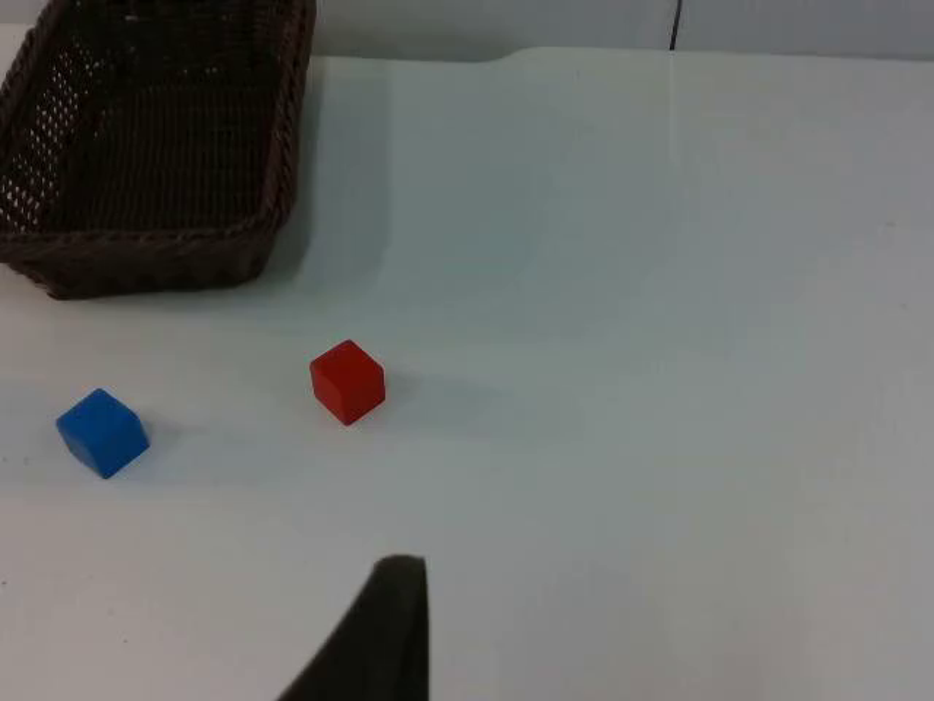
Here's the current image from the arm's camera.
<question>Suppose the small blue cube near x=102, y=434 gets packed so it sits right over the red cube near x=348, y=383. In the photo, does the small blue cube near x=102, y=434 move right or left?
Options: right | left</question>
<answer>right</answer>
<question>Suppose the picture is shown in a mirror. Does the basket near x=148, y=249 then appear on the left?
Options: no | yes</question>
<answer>no</answer>
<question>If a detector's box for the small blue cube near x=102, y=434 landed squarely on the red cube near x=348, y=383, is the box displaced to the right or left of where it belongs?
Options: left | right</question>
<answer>right</answer>
